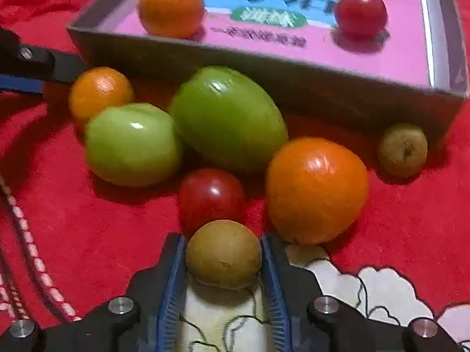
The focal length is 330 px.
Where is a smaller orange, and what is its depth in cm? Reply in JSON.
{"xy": [101, 94], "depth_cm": 16.3}
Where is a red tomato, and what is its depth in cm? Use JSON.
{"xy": [212, 199], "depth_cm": 12.9}
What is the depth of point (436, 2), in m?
0.18
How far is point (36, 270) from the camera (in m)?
0.14
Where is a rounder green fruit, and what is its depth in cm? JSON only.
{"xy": [132, 143], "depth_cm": 14.0}
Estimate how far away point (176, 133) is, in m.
0.14
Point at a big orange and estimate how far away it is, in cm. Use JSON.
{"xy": [316, 190], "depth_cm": 11.2}
